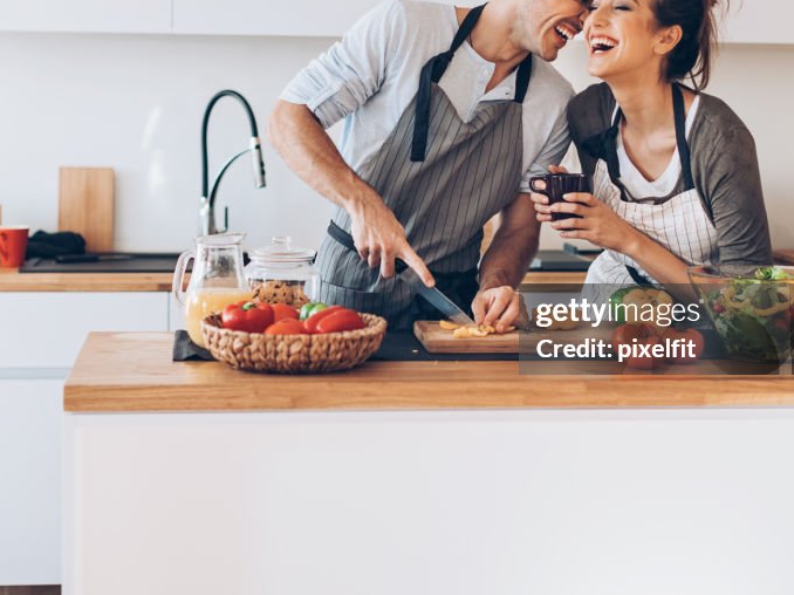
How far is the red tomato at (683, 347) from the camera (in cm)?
179.6
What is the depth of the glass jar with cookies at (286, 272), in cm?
190.9
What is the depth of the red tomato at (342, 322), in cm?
170.5
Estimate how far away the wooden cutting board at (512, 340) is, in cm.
191.4
